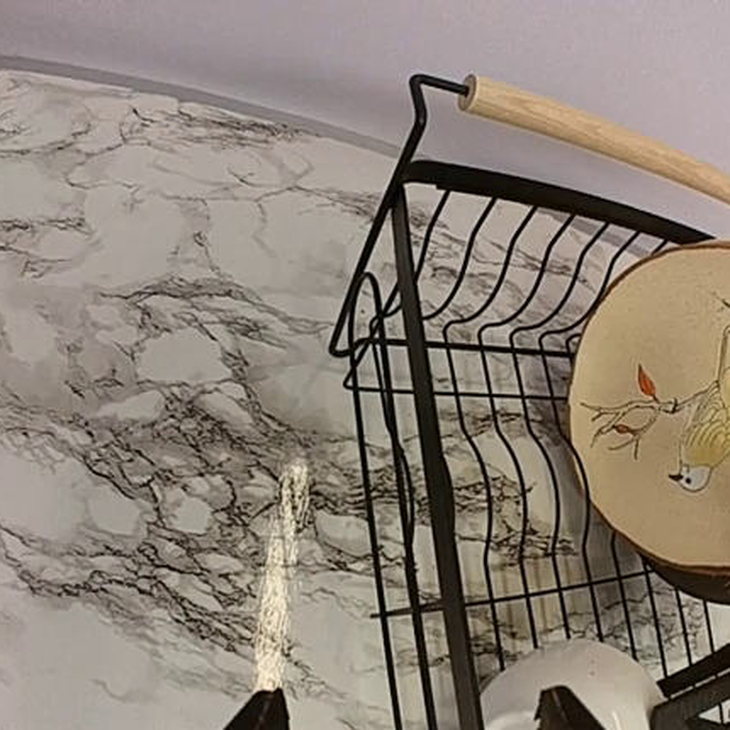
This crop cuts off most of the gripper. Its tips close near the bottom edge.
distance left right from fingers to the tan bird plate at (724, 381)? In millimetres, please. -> right by 181
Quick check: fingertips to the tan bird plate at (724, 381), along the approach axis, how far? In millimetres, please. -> 218
